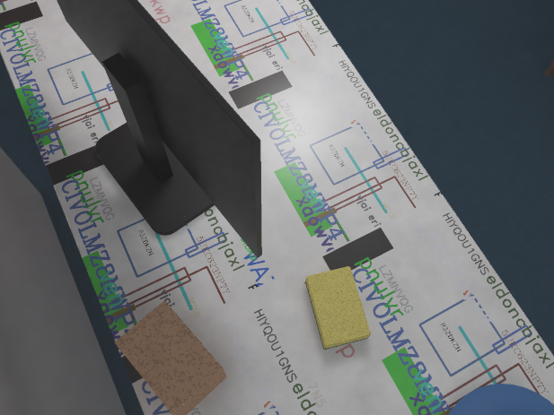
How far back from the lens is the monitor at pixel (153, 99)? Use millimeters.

731

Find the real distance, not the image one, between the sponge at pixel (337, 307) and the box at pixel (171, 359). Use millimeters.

256

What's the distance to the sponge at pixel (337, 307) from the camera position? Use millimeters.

866

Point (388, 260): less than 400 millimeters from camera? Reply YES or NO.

NO

